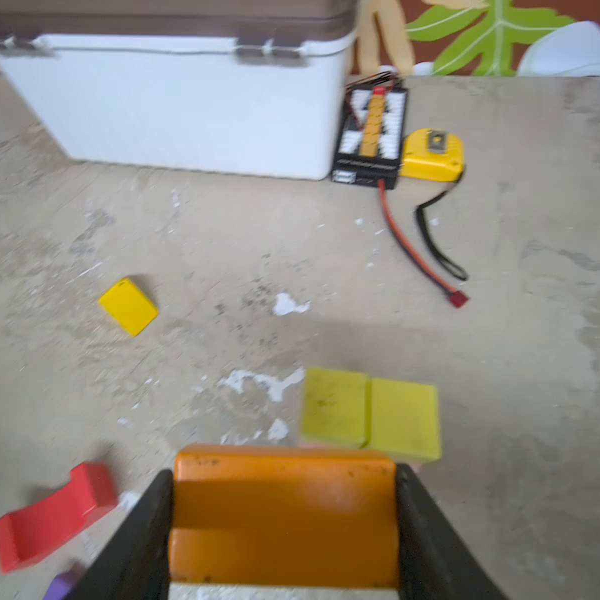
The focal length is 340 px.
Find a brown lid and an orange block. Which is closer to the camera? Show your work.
Brown lid: pixel (248, 21), depth: about 23.7 cm
Orange block: pixel (282, 515), depth: about 8.4 cm
Depths: 8.4 < 23.7
Closer to the camera: orange block
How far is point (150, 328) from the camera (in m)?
0.297
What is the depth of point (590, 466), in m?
0.226
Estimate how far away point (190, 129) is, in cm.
32.4
